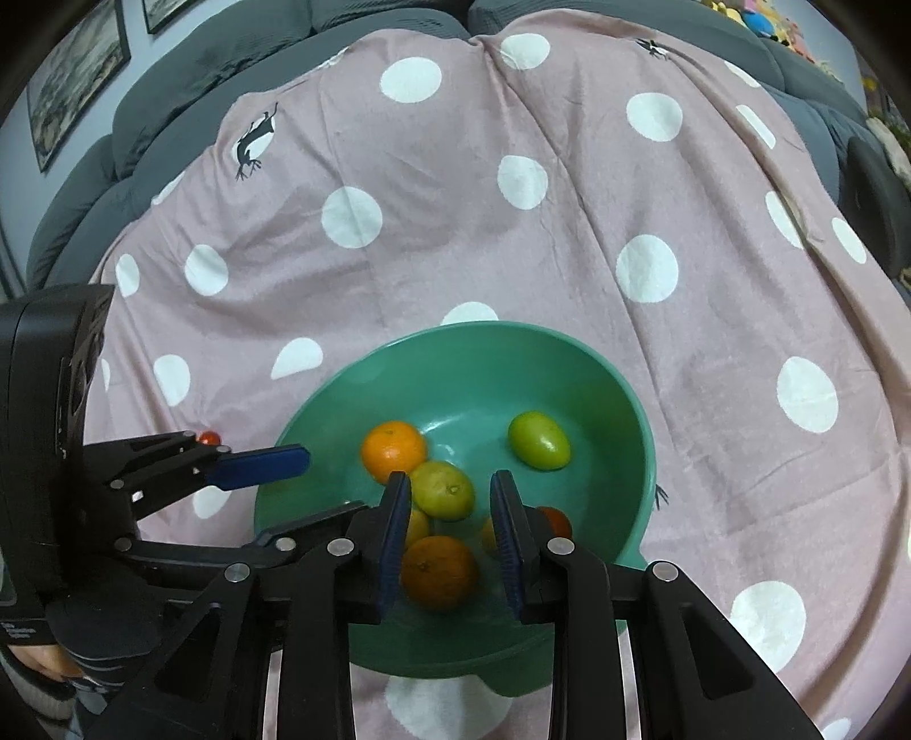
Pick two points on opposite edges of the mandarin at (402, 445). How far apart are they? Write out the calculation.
Real size ≈ 4.7 cm
Opposite edges: (361, 460), (425, 438)
Size in pixels = √((425 − 361)² + (460 − 438)²) = 68 px
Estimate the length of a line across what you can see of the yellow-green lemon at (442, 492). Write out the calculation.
Real size ≈ 3.7 cm
Opposite edges: (442, 461), (442, 521)
Size in pixels = 521 − 461 = 60 px
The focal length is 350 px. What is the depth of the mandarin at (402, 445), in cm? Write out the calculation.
Distance = focal length × real size / size in pixels = 350 × 4.7 / 68 = 24.2 cm
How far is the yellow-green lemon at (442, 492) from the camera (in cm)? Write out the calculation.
Distance = focal length × real size / size in pixels = 350 × 3.7 / 60 = 21.6 cm
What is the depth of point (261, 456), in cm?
15.3
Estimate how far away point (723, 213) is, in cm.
22.8
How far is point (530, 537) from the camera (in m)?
0.081
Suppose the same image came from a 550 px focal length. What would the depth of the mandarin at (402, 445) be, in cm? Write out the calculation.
Distance = focal length × real size / size in pixels = 550 × 4.7 / 68 = 38.0 cm
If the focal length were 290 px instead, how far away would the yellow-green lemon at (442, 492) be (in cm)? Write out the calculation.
Distance = focal length × real size / size in pixels = 290 × 3.7 / 60 = 17.9 cm
